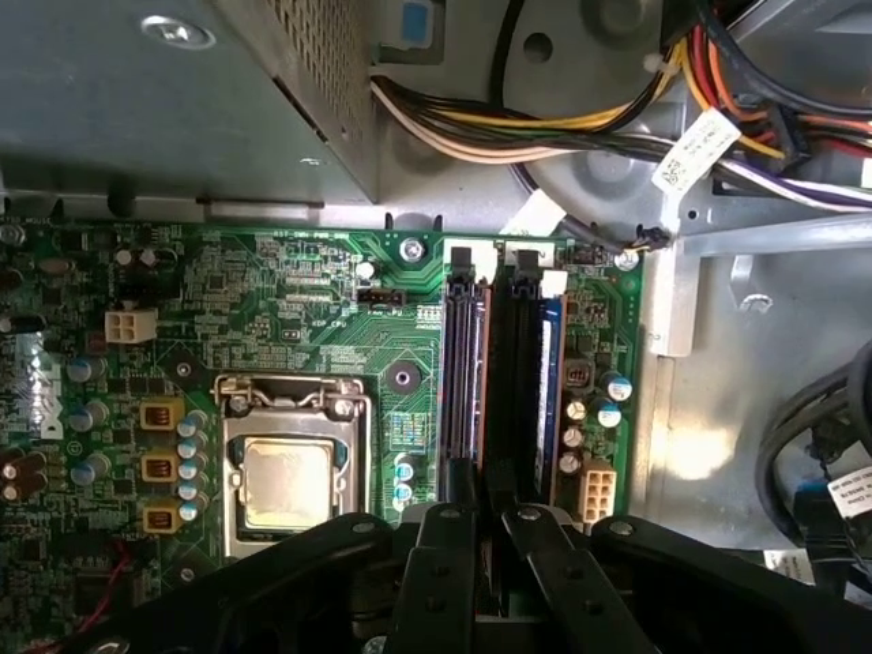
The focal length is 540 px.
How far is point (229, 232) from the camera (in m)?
0.179
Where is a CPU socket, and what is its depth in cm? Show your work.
Position in the image: (297, 432)
Edge pixels: (222, 467), (369, 459)
Size in the image = sqrt((369 - 222)^2 + (467 - 459)^2) = 147 px
True size: about 5.0 cm
Depth = focal length * true size / size in the image = 540 * 5.0 / 147 = 18.4 cm
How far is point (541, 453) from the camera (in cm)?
16.6
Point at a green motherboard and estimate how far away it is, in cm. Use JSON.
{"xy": [143, 333], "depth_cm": 17.5}
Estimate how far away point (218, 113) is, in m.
0.078
